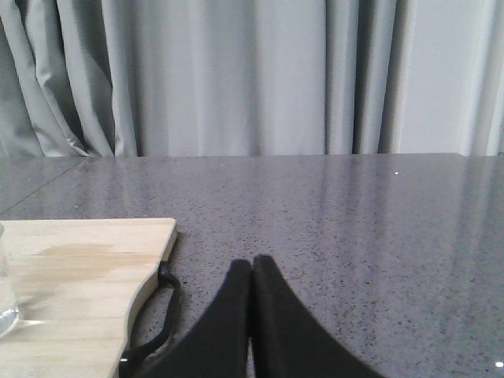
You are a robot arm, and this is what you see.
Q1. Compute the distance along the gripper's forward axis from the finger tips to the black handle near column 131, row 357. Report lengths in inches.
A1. 3.0 inches

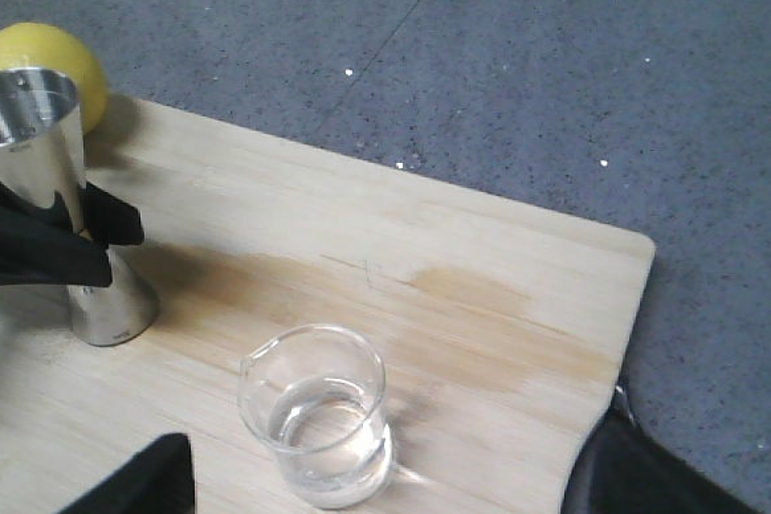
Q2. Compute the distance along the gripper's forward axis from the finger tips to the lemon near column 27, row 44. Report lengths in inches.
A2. 10.7 inches

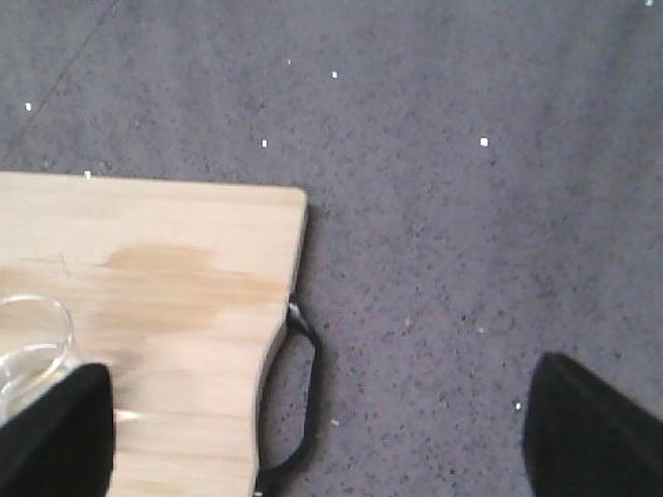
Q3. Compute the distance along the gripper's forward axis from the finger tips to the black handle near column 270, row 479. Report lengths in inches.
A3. 5.4 inches

